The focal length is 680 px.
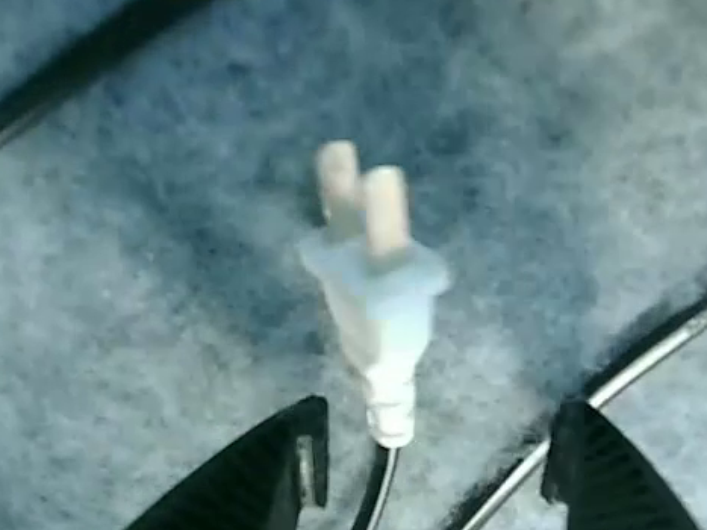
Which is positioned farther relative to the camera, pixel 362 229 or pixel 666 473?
pixel 666 473

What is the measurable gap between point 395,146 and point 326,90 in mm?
14

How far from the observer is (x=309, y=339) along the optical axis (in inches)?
4.86

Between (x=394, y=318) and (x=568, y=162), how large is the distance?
38mm

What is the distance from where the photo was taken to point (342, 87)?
4.11 inches

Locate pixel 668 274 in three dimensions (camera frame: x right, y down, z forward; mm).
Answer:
(54, 2, 114)

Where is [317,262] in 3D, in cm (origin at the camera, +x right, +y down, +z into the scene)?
(-0.6, 0.0, 11.0)

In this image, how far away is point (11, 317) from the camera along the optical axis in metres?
0.125

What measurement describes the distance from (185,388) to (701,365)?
0.096 m

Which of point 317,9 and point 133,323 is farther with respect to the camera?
point 133,323

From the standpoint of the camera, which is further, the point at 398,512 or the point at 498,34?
the point at 398,512

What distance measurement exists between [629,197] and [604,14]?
0.028m

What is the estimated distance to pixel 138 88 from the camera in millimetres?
106

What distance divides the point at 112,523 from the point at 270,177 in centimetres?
8.5

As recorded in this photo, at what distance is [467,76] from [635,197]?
0.111 feet

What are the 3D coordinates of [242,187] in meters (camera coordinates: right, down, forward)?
(-0.018, -0.013, 0.112)

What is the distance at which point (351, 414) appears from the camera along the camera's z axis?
130mm

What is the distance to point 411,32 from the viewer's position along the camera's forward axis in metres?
0.101

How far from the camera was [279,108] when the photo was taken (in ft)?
0.349

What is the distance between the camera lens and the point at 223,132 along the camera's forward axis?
10.9 centimetres

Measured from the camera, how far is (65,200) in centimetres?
11.5
